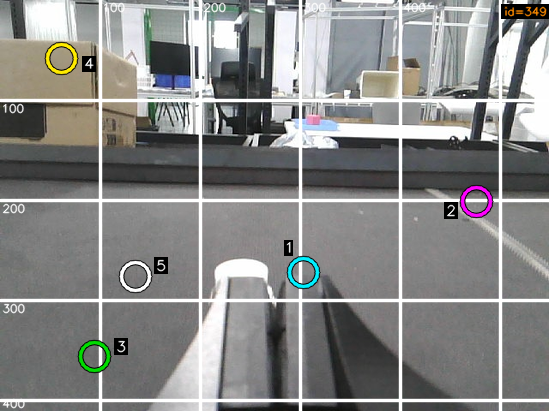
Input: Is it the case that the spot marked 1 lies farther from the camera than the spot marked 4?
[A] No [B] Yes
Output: [A] No
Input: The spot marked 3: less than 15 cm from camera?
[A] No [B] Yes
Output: [A] No
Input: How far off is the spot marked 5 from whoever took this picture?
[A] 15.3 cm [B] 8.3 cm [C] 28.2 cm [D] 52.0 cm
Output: [D] 52.0 cm
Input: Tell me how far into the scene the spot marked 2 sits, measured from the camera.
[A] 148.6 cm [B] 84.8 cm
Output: [B] 84.8 cm
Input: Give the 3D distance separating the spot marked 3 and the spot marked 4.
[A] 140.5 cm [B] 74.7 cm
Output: [B] 74.7 cm
